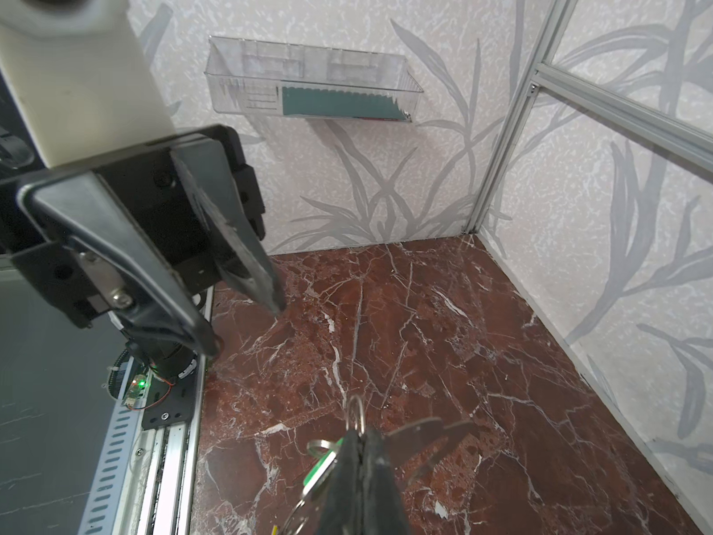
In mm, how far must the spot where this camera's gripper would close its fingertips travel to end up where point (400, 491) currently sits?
434

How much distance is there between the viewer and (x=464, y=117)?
709 mm

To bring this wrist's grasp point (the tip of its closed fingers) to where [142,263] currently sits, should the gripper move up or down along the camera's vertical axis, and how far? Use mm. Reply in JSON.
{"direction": "up", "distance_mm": 52}

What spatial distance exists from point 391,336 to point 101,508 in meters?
0.494

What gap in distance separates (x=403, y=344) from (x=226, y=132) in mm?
526

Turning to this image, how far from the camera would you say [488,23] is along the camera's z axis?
1.943 ft

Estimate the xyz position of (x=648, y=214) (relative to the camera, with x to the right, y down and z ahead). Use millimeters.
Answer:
(487, -82, 500)

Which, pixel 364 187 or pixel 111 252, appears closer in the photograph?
pixel 111 252

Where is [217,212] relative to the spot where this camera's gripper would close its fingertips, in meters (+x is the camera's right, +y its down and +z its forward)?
(-0.055, -0.071, 0.026)

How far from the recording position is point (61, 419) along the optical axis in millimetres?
468

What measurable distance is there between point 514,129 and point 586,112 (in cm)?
16.8

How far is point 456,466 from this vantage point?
1.534ft

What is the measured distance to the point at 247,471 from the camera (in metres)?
0.442

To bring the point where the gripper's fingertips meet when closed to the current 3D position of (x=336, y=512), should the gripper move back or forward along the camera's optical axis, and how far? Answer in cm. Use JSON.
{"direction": "back", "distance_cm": 3.2}

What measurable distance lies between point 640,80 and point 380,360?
0.624 meters

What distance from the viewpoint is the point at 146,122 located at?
0.466 feet

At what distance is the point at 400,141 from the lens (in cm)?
71.3

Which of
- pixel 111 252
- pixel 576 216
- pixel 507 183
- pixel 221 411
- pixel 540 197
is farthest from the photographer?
pixel 507 183

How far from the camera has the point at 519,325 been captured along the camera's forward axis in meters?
0.666

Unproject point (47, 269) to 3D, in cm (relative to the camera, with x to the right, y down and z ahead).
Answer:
(-12.7, 0.1, 12.4)

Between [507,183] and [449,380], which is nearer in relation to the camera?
[449,380]

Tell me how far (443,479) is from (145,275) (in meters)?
0.507

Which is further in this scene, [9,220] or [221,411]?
[221,411]

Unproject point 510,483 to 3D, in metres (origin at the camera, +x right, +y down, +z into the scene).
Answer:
(0.235, 0.311, 0.457)

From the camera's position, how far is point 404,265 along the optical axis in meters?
0.765

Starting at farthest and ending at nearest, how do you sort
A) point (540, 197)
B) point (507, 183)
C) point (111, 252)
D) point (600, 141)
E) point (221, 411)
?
point (507, 183) > point (540, 197) > point (600, 141) > point (221, 411) > point (111, 252)

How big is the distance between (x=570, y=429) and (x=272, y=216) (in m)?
0.743
